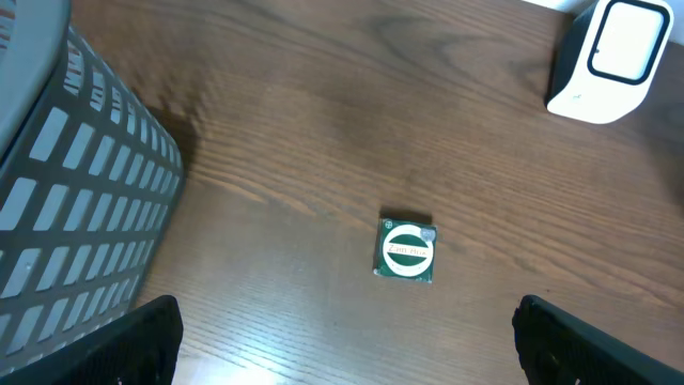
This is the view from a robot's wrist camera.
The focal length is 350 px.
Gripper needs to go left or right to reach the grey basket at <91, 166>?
Left.
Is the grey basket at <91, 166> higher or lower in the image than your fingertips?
Higher.
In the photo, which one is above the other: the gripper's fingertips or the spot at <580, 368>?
The gripper's fingertips.
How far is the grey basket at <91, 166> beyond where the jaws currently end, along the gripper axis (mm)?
Approx. 121 mm.
